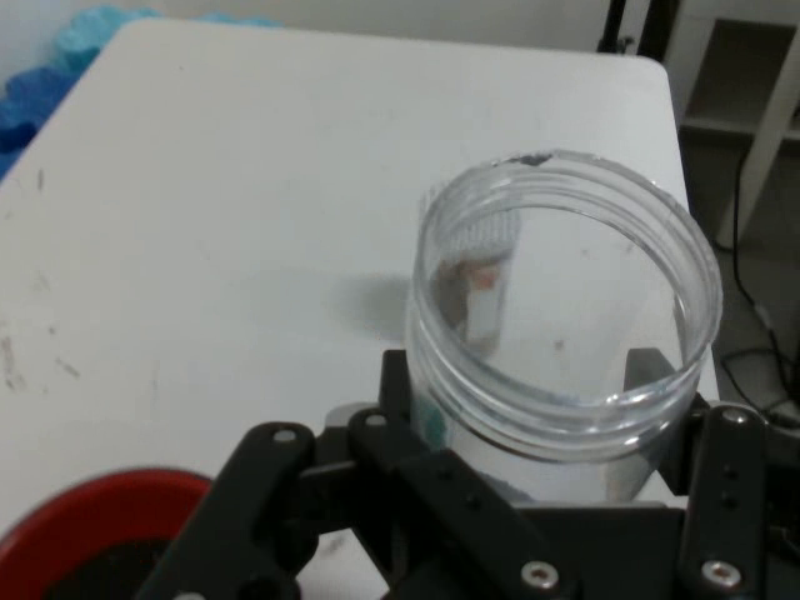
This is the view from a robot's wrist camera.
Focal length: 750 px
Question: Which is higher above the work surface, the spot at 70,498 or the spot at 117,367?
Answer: The spot at 70,498

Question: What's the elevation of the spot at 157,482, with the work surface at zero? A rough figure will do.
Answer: Roughly 6 centimetres

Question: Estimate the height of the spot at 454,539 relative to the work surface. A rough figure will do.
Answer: Roughly 34 centimetres

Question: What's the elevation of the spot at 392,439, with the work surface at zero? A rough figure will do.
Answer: Roughly 31 centimetres

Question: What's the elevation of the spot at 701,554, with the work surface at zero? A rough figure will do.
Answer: Roughly 34 centimetres

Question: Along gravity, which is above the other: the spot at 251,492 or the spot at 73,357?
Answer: The spot at 251,492

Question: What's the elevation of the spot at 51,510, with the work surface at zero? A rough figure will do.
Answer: Roughly 6 centimetres

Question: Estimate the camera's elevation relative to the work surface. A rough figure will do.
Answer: Roughly 43 centimetres

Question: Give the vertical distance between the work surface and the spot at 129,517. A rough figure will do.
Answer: Roughly 4 centimetres

